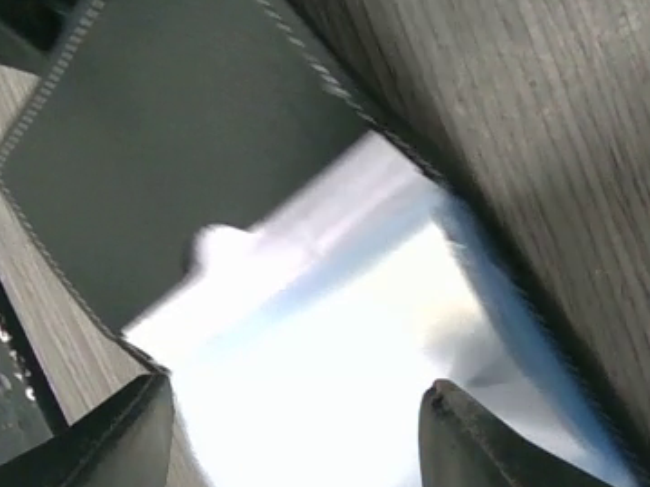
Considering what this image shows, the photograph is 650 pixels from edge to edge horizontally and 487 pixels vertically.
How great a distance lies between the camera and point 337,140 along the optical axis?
15.5 centimetres

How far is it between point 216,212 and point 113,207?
0.100 feet

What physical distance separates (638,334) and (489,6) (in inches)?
2.64

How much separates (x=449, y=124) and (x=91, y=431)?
0.296ft

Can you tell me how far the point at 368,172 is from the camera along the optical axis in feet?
0.51

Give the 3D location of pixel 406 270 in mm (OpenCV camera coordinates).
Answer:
(16, 6, 157)

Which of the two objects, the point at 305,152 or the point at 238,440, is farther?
the point at 238,440

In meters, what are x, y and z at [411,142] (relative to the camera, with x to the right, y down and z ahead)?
(0.017, -0.020, 0.155)

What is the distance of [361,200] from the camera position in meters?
0.16

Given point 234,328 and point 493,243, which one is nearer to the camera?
point 493,243

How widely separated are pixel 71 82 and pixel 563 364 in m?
0.12

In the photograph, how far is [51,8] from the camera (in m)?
0.17

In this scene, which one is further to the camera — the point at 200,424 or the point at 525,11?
the point at 200,424

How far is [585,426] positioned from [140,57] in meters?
0.12

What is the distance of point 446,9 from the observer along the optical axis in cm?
15.1

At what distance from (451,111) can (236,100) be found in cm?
4.3

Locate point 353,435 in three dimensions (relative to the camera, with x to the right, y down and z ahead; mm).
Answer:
(6, 43, 173)

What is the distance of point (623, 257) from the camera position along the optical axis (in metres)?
0.15

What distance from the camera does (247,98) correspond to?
0.16 m

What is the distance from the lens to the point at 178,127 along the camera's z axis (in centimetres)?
17.0

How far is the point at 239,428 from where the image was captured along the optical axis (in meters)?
0.19
